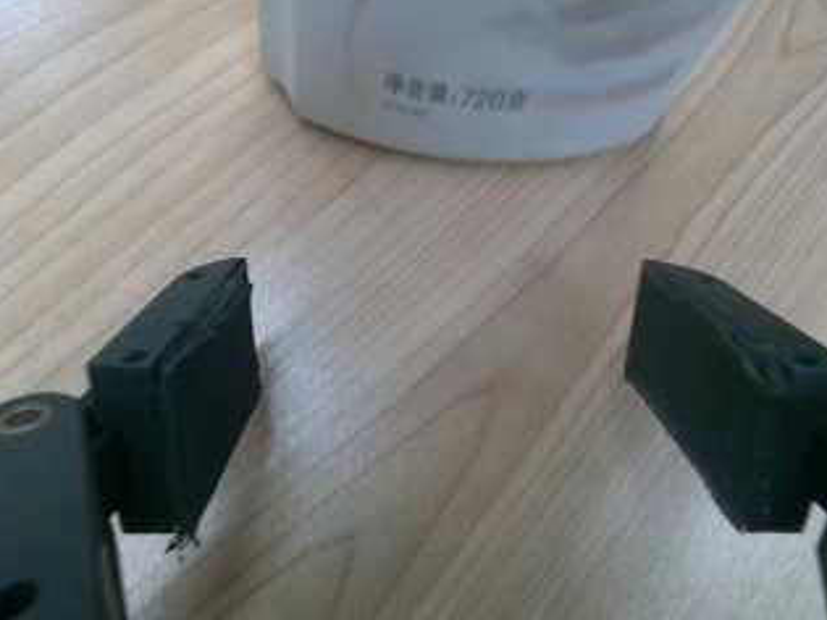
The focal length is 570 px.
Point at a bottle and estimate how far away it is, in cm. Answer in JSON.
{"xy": [447, 74], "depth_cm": 11.0}
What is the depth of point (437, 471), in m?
0.11
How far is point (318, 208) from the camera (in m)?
0.13
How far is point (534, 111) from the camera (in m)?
0.12
